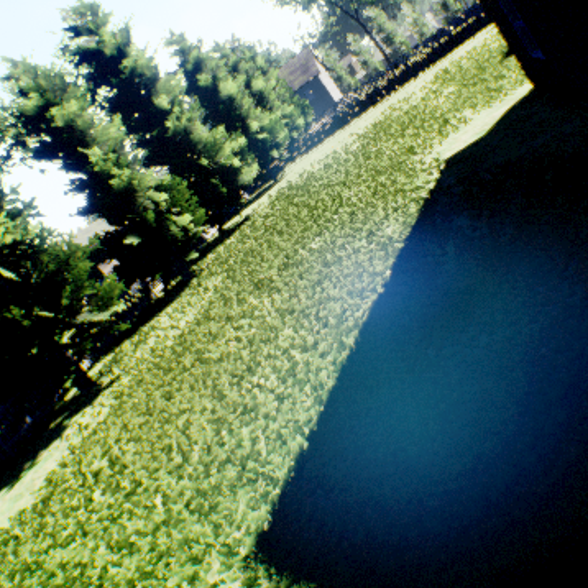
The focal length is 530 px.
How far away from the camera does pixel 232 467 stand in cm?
644

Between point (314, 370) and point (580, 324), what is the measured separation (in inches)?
139

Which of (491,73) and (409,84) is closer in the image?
(491,73)

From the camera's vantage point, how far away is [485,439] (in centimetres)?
422

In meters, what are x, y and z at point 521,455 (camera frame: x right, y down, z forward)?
(1.61, 1.11, 3.82)

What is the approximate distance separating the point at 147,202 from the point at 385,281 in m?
15.6

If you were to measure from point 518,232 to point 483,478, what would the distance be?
358cm

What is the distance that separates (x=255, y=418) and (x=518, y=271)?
3753 millimetres

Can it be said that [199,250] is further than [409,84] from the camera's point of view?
No

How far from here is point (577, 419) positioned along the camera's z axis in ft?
12.1

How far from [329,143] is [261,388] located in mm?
30485

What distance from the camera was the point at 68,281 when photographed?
1423 centimetres

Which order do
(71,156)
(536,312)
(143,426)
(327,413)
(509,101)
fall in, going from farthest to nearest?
1. (71,156)
2. (509,101)
3. (143,426)
4. (327,413)
5. (536,312)

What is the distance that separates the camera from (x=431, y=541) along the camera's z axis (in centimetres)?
381

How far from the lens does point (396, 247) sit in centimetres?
887

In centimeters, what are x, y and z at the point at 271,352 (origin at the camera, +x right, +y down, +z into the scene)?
(-33, 88, 889)

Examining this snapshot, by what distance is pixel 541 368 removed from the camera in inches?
171

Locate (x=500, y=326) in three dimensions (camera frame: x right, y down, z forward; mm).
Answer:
(2042, 296, 5173)

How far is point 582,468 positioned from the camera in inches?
134

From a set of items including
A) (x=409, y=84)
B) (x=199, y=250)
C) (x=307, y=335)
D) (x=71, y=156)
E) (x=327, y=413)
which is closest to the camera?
(x=327, y=413)

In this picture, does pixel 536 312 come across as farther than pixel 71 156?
No

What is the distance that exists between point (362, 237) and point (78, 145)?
14.1 metres

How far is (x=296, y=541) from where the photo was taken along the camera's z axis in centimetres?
476
